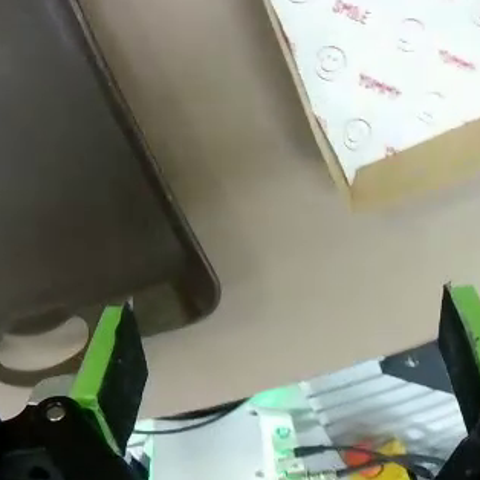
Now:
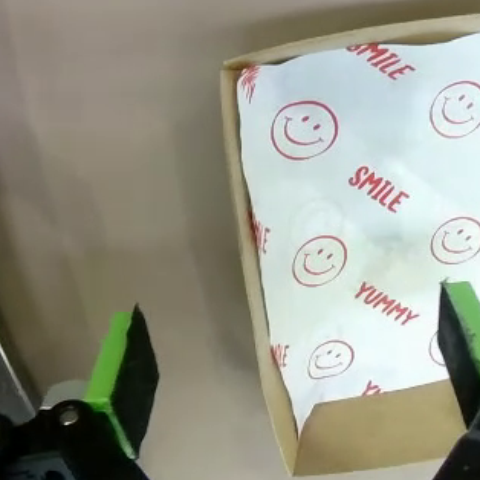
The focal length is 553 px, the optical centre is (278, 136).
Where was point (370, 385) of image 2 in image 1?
[388, 149]
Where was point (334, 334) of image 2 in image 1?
[353, 114]
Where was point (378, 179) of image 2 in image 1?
[349, 6]
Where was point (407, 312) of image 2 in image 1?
[394, 90]
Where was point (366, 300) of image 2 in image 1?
[366, 86]
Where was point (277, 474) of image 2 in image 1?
[348, 244]
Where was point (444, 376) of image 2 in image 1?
[435, 135]
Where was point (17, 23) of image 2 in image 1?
out of view
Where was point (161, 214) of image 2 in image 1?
[232, 58]
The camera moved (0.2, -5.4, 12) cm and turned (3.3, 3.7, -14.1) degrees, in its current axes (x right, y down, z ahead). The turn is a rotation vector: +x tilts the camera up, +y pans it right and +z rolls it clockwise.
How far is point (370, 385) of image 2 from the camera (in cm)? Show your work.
Match in image 1: (388, 149)
Lens distortion: too large to triangulate
Depth by eye ≈ 18.7 cm
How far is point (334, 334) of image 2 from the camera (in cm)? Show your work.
Match in image 1: (353, 114)
Lens distortion: too large to triangulate
Depth by eye ≈ 17.9 cm
